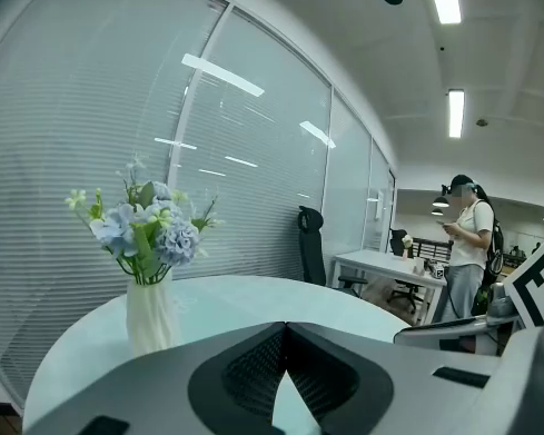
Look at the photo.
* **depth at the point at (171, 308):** 17 centimetres
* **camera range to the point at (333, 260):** 155 centimetres
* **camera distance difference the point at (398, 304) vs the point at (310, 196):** 64 centimetres
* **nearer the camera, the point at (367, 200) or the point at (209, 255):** the point at (209, 255)
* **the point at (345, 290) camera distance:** 99 centimetres
